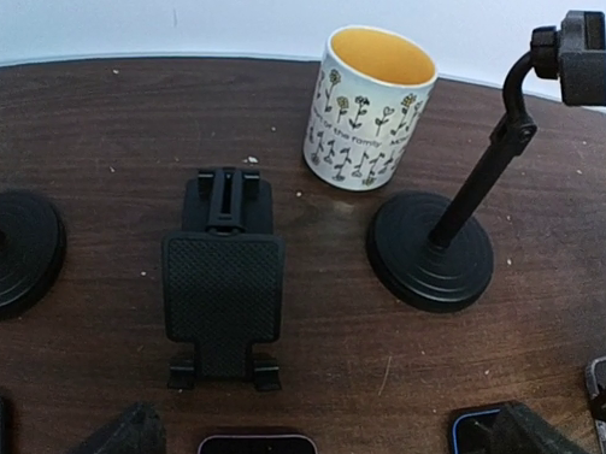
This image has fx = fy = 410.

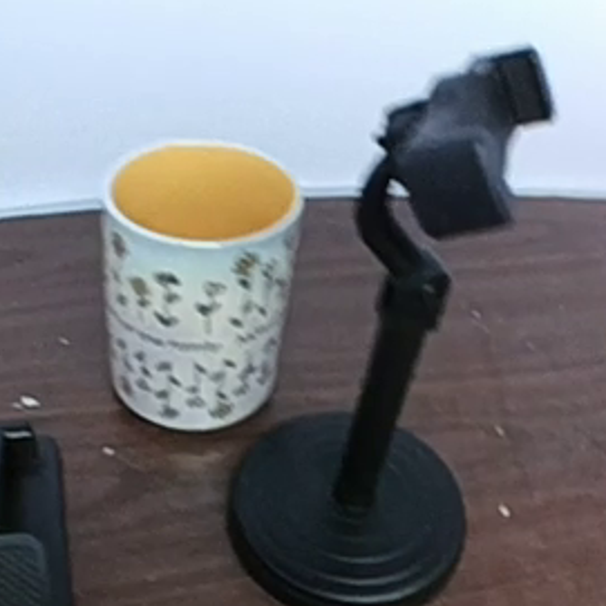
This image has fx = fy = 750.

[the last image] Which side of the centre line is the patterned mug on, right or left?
Left.
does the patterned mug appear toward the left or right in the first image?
Right.
